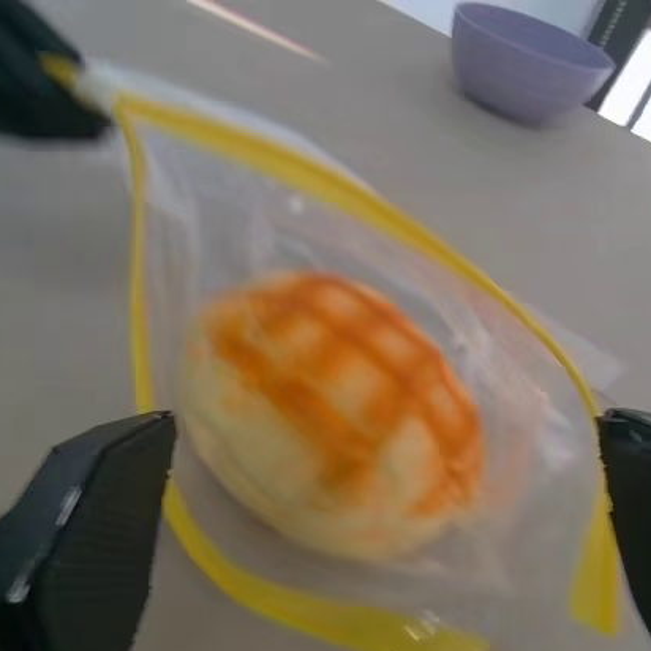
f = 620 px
Do you think the purple bowl or the orange snack is closer to the camera?
The orange snack.

Does the orange snack fit in 1in of space side to side? Write 1 for yes and 0 for no.
0

